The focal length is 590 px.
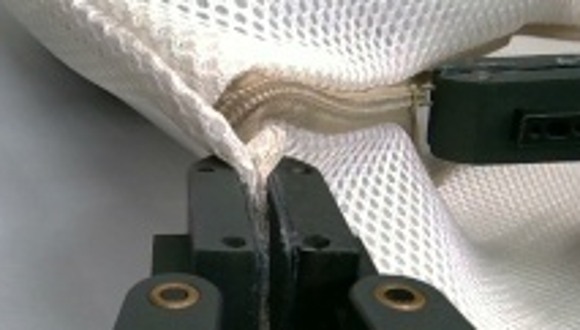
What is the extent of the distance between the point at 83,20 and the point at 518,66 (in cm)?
11.9

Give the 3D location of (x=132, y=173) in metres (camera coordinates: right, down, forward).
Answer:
(-0.042, 0.002, 0.154)

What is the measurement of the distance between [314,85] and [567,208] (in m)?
0.133

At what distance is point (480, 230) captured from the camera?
195 millimetres

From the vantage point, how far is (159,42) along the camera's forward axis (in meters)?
0.104

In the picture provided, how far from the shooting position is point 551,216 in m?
0.217

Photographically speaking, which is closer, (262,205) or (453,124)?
(262,205)

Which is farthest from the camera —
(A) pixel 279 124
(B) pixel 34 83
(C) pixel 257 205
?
(B) pixel 34 83

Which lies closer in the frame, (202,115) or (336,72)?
(202,115)

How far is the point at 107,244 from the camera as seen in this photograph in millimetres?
135

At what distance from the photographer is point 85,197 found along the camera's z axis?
141mm

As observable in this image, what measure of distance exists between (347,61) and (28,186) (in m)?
0.082

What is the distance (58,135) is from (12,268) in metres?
0.044

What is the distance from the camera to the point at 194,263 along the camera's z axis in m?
0.079

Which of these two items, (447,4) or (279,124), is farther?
(447,4)

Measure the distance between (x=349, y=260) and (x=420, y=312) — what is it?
0.012 m

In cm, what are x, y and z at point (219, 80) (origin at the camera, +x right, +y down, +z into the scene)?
(-1.3, -1.5, 10.5)

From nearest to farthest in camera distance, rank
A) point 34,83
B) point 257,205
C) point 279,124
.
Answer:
1. point 257,205
2. point 279,124
3. point 34,83

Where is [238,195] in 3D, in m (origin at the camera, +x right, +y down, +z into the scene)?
(-0.008, 0.005, 0.092)

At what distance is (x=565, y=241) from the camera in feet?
0.706

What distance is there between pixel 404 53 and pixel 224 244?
0.102 m

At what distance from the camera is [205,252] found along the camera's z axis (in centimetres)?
7.7

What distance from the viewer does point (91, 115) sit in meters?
0.161
